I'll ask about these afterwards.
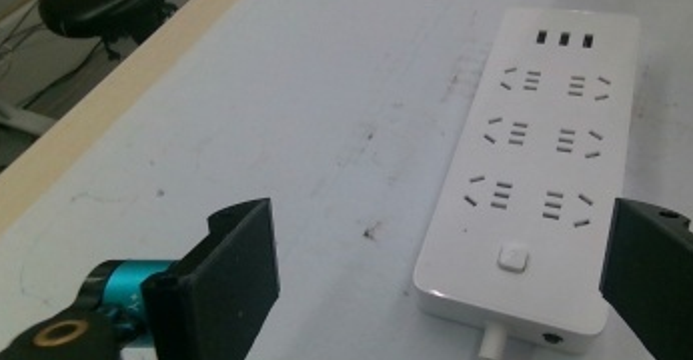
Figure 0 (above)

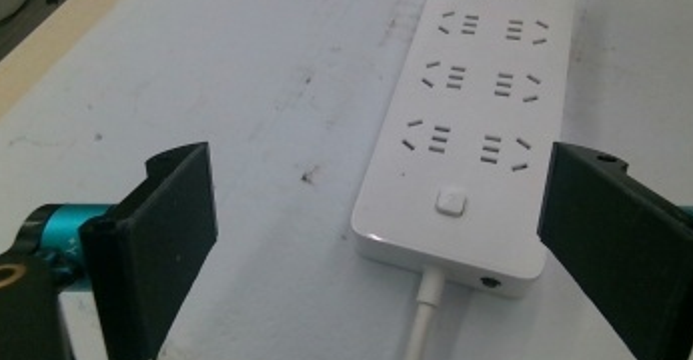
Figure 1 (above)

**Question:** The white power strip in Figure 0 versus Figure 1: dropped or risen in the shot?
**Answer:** dropped

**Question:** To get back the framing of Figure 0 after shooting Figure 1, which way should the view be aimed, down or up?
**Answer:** up

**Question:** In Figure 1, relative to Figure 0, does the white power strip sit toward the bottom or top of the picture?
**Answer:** top

